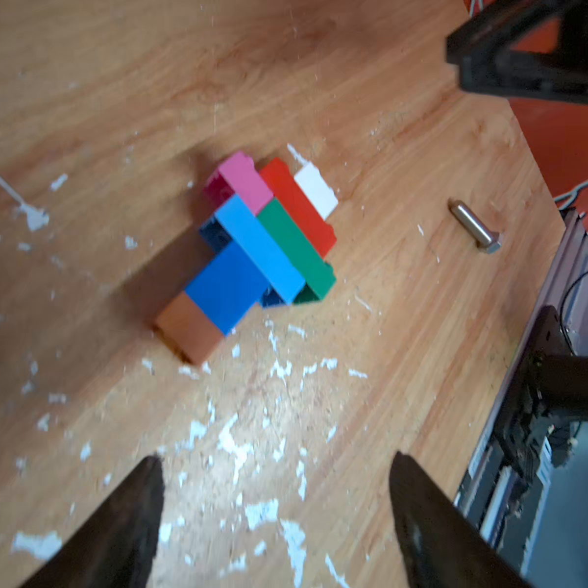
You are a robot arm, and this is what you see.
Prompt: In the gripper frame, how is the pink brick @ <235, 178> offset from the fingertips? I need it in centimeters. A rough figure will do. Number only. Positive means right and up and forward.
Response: -2, 5, 13

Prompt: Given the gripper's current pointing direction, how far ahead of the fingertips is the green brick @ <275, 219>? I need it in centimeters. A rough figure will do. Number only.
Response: 13

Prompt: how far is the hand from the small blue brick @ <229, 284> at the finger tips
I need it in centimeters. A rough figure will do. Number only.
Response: 10

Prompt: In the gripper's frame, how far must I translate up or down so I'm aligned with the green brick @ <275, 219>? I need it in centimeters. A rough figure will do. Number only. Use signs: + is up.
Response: 3

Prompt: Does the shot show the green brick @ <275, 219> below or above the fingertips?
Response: above

